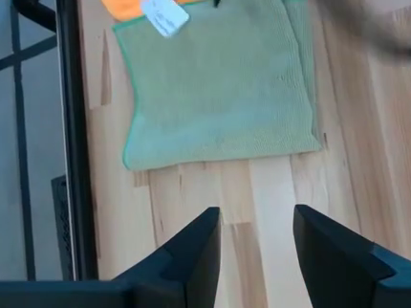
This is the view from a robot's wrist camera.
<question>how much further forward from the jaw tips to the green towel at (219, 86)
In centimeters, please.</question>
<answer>26.3 cm.</answer>
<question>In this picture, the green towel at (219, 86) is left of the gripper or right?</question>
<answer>Left.</answer>
